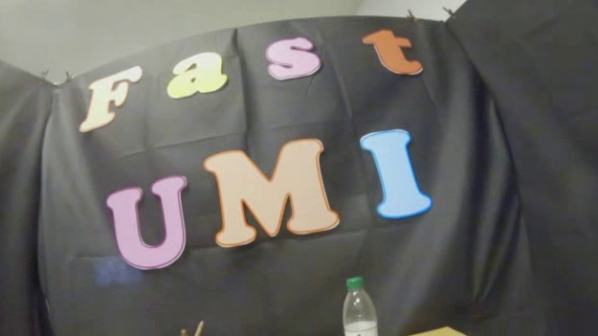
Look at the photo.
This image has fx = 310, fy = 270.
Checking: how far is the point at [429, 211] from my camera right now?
91 cm

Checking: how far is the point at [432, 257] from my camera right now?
82 cm

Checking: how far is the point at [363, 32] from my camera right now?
124 cm

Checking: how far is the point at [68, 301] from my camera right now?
77 cm

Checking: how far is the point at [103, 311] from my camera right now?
78 cm

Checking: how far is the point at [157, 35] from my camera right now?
132 cm

